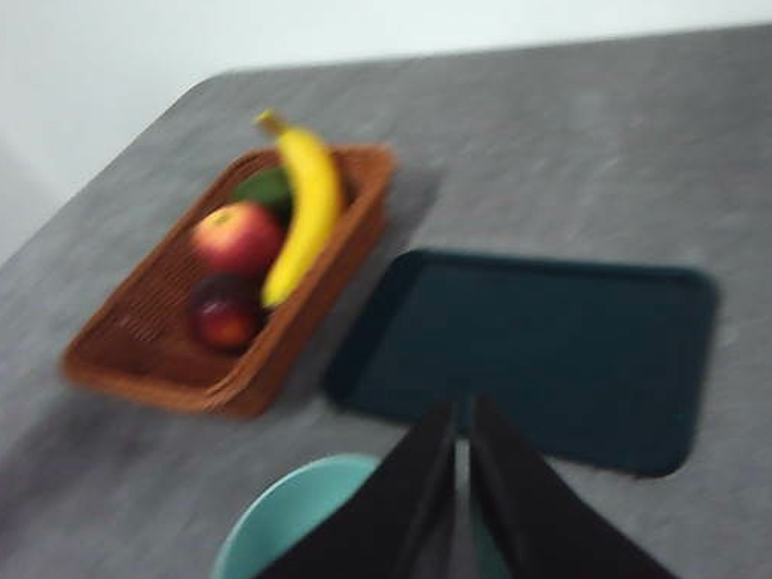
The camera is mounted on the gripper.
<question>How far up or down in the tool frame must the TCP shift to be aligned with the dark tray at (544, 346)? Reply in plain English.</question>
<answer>For the arm to point straight at the dark tray at (544, 346), its up/down shift in the end effector's frame is 16.4 cm down.</answer>
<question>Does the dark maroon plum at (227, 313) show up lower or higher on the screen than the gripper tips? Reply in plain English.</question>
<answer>The dark maroon plum at (227, 313) is higher in the shot.</answer>
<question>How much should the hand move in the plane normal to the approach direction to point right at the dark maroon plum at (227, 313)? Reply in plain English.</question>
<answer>Go 17.8 cm to the left and 16.4 cm down.</answer>
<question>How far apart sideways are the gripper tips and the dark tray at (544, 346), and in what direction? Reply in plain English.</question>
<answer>I'd say 6.1 cm to the right.</answer>
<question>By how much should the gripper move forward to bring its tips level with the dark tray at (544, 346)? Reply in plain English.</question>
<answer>Something like 32.3 cm.</answer>
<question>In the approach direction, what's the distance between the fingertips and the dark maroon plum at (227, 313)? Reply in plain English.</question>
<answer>Roughly 37.5 cm ahead of the tips.</answer>
